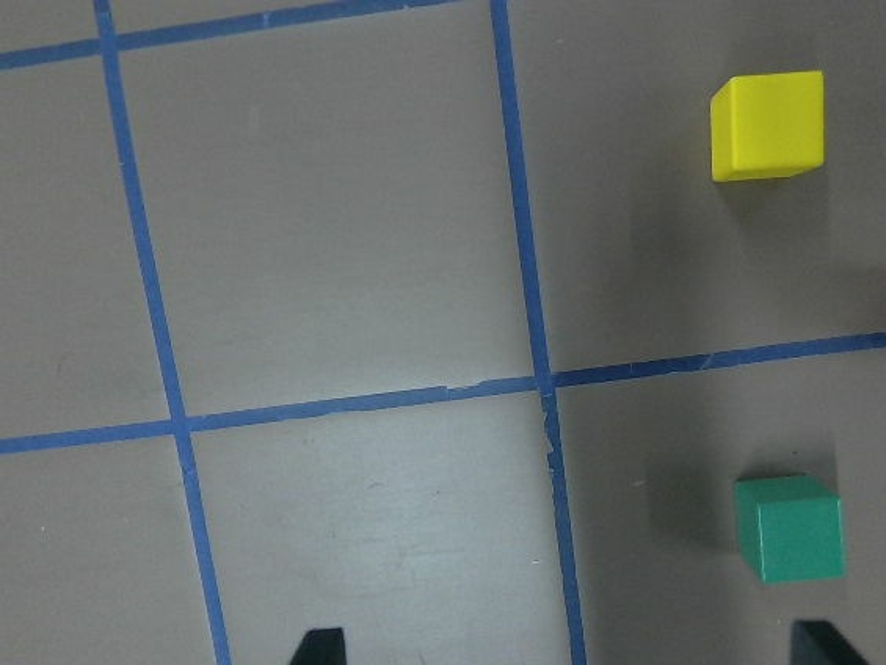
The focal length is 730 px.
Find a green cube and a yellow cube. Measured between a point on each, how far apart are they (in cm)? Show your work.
Green cube: pixel (789, 518), depth ≈ 42.2 cm
Yellow cube: pixel (764, 116), depth ≈ 39.0 cm
Difference in the image plane ≈ 22.3 cm
Depth difference = 42.2 - 39.0 = 3.2 cm
Total distance = √(difference in the image plane² + depth difference²) = √(22.3² + 3.2²) = 22.5 cm
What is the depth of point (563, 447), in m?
0.470
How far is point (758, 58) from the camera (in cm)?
43.2
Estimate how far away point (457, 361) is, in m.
0.464
